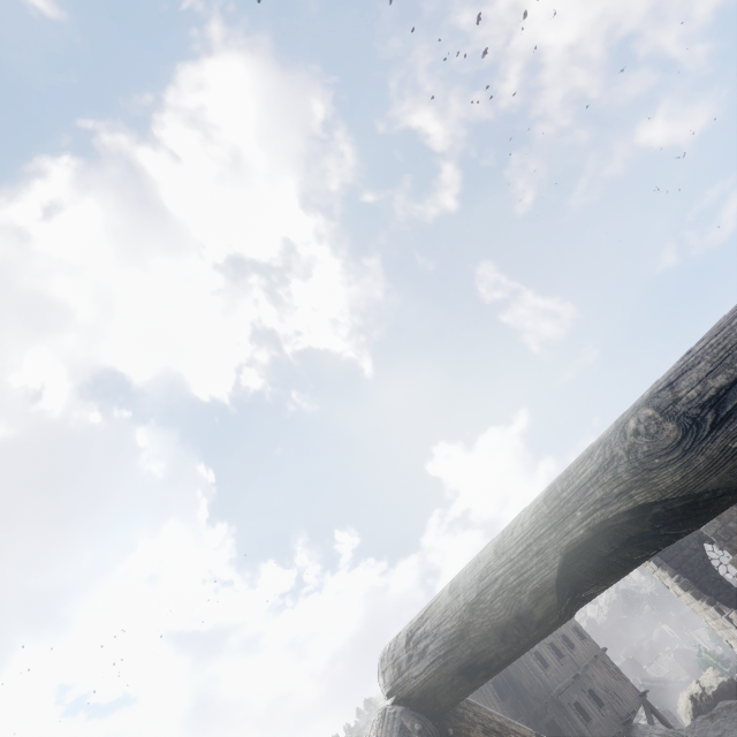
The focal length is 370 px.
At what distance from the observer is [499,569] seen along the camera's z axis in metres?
1.73

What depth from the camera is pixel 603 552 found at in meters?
1.52

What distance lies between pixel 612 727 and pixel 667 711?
29870 millimetres

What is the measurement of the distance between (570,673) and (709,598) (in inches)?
439

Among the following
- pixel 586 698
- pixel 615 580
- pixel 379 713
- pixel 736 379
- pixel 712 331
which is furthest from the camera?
pixel 586 698

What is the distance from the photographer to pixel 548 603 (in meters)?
1.58

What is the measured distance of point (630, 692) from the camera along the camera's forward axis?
24250 millimetres

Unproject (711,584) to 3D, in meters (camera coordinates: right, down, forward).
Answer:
(17.08, 10.77, 18.38)

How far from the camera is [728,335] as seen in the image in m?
1.29

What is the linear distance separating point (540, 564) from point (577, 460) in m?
0.48

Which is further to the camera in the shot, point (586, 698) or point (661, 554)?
point (586, 698)

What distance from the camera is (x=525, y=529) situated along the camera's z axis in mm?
1699

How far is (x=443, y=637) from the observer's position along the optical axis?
1871 millimetres

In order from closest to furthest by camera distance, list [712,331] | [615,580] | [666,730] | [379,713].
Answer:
[712,331] → [615,580] → [379,713] → [666,730]

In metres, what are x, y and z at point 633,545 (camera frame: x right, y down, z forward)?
(1.08, 0.72, 1.50)

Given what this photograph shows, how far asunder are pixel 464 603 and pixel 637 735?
1163 inches

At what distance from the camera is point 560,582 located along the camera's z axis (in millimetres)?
1557

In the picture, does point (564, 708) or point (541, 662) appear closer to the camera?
point (564, 708)

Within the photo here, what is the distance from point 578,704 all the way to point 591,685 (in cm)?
250

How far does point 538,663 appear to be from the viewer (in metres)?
21.9

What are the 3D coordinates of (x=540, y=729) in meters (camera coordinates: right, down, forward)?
(9.58, 20.08, 20.50)

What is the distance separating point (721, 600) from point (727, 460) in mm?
25567

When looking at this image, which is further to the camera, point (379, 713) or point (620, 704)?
point (620, 704)
